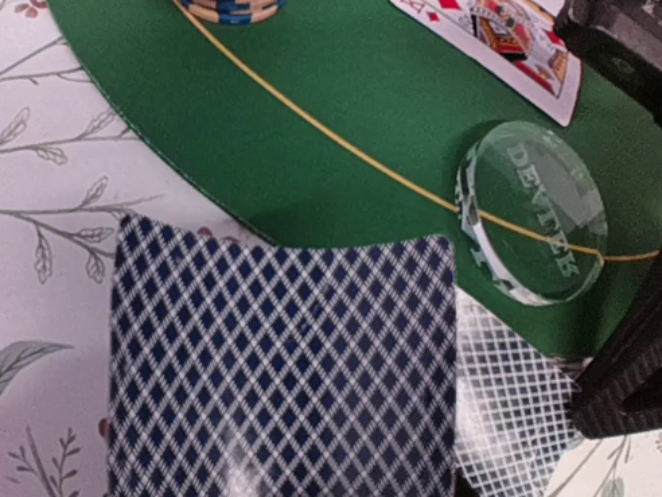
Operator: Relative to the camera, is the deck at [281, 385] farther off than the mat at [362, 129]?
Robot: nope
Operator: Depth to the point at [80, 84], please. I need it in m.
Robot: approx. 0.110 meters
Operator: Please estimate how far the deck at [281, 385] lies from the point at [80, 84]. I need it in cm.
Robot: approx. 10.2 centimeters
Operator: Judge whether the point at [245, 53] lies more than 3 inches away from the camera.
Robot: yep
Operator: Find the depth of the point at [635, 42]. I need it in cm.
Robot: approx. 8.5 centimeters
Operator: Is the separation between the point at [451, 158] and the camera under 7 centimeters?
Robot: nope
